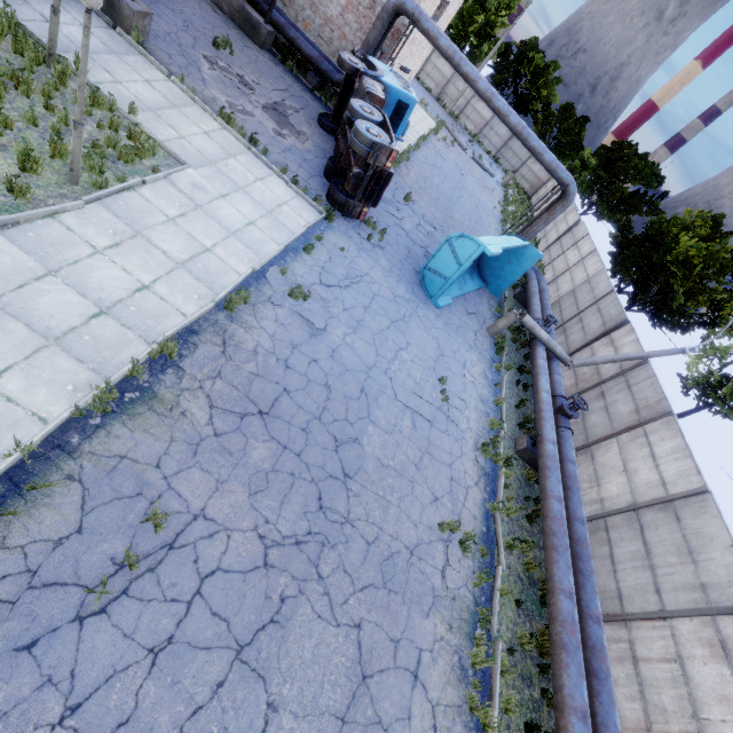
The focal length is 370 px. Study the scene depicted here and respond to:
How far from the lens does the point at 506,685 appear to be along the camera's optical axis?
7.42 m

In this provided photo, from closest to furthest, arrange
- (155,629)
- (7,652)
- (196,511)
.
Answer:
(7,652)
(155,629)
(196,511)

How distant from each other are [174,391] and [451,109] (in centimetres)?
4328

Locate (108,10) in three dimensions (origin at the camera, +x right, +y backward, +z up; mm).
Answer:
(-7658, -10867, 10545)

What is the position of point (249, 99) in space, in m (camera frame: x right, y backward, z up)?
(-4.43, -13.82, 10.08)

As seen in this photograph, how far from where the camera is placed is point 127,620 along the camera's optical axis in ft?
15.3

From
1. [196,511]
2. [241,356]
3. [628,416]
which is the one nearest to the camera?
[196,511]

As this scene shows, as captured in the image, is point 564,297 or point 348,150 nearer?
point 348,150

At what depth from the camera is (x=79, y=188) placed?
24.6ft

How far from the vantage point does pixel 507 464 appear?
36.9 feet

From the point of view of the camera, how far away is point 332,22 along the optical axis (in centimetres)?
1830

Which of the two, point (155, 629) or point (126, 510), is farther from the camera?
point (126, 510)

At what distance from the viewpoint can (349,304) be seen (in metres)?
10.9

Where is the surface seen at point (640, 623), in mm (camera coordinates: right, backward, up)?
(6800, -9086, -6374)

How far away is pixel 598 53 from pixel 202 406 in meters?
113

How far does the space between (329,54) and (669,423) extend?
22.8m

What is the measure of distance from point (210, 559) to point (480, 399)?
379 inches

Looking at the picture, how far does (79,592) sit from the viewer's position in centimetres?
451

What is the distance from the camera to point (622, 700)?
27.7 feet

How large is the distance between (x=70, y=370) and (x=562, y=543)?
35.3 ft

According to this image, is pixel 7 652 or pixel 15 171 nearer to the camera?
pixel 7 652

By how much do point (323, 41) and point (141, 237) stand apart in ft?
59.2

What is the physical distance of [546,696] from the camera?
7715 millimetres
